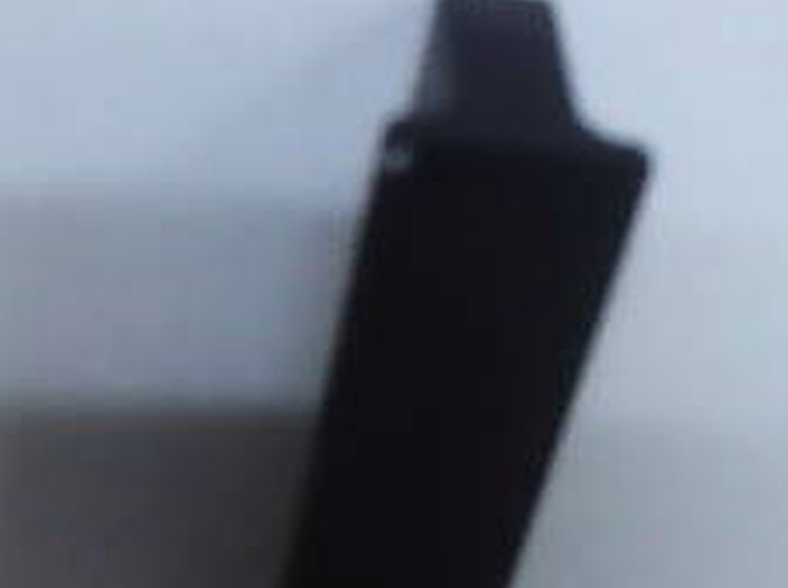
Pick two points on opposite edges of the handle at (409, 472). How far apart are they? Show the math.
Real span: about 1.3 cm
Opposite edges: (313, 440), (532, 513)
Span in the image = sqrt((532 - 313)^2 + (513 - 440)^2) = 231 px
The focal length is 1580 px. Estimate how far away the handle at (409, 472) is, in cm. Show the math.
Depth = focal length * real span / span in the image = 1580 * 1.3 / 231 = 8.9 cm
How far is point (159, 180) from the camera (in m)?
0.097
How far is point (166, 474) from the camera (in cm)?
10.8
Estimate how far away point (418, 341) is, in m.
0.081
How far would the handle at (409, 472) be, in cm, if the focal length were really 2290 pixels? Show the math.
Depth = focal length * real span / span in the image = 2290 * 1.3 / 231 = 12.9 cm
